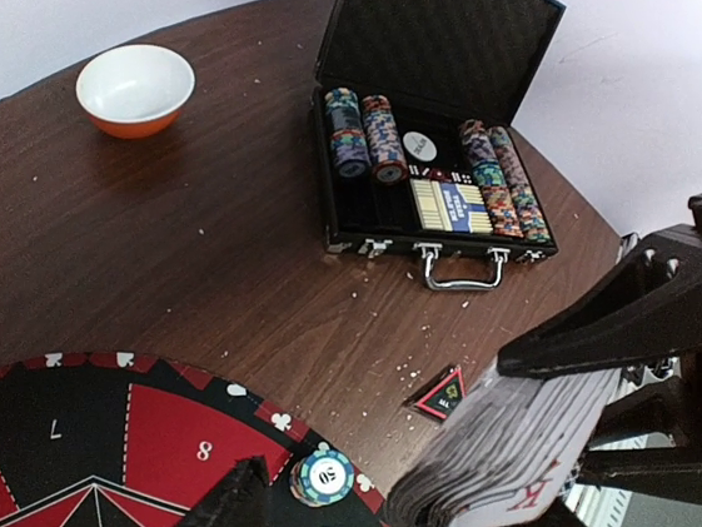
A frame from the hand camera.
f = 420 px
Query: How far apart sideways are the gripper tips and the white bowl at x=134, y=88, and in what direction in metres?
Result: To line the gripper up with the white bowl at x=134, y=88, it needs to move 0.258 metres left.
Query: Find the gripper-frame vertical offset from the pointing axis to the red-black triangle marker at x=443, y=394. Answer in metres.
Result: The TCP, moving up or down in gripper coordinates to center on the red-black triangle marker at x=443, y=394, needs to go 0.176 metres down.
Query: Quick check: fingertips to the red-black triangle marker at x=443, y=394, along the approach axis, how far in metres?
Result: Depth-wise, along the approach, the red-black triangle marker at x=443, y=394 lies in front of the fingers by 0.222 metres.
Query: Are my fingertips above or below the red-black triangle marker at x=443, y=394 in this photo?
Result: In the photo, the fingertips are below the red-black triangle marker at x=443, y=394.
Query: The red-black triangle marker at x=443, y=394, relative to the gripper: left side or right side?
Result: The side of the gripper that the red-black triangle marker at x=443, y=394 is on is the right.
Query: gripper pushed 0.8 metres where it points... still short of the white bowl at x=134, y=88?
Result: No.
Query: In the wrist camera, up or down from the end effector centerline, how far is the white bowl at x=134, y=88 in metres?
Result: In the gripper frame, the vertical correction needed to align with the white bowl at x=134, y=88 is 0.099 metres up.
